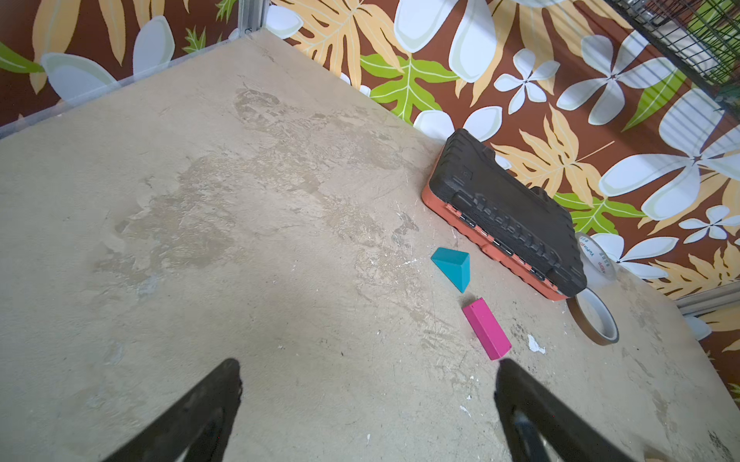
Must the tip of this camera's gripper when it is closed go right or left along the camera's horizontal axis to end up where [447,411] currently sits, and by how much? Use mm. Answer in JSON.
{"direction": "right", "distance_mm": 75}

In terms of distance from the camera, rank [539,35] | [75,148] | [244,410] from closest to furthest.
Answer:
[244,410], [75,148], [539,35]

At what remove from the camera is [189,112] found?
296 millimetres

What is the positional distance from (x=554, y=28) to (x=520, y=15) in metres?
0.06

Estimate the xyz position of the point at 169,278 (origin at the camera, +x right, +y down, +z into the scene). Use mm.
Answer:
(-155, 37, 202)

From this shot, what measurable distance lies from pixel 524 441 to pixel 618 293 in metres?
0.66

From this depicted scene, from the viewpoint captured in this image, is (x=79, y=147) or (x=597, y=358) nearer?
(x=79, y=147)

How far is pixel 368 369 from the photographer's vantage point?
0.764ft

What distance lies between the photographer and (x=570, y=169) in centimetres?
54.4

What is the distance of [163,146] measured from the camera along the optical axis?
0.26 metres

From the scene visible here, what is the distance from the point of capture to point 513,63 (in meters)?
0.45

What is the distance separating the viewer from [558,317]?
0.40m

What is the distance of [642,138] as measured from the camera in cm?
47.4

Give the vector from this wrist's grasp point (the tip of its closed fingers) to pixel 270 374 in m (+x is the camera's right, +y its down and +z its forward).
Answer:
(-0.074, 0.054, 0.104)

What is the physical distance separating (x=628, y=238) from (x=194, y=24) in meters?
0.95

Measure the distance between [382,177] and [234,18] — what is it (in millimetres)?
395

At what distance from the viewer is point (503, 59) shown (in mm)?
452

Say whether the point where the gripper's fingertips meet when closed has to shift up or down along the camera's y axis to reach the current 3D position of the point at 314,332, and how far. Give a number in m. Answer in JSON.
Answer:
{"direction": "down", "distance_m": 0.035}

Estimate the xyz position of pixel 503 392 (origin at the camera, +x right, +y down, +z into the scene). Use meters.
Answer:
(0.047, 0.053, 0.090)

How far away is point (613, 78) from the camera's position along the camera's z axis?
43.1 cm

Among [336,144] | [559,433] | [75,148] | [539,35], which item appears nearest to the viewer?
[559,433]

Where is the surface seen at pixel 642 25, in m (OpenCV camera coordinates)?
(0.313, -0.216, 0.297)

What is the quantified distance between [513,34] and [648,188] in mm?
411

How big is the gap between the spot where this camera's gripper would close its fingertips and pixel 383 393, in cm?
15.9

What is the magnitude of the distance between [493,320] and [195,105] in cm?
42.6

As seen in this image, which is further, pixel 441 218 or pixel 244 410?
pixel 441 218

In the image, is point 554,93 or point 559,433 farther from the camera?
point 554,93
